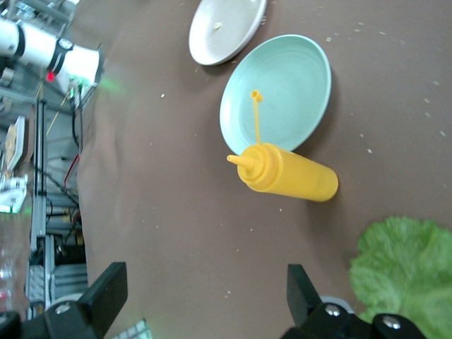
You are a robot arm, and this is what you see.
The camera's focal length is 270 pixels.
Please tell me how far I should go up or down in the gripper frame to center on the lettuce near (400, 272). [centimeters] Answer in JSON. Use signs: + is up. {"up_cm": -5.8}
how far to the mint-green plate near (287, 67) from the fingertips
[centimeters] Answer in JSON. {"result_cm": 35.6}
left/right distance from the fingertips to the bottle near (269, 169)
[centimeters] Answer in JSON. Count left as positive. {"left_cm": -4.8}
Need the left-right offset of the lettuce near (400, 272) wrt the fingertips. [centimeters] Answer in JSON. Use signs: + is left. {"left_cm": -19.0}
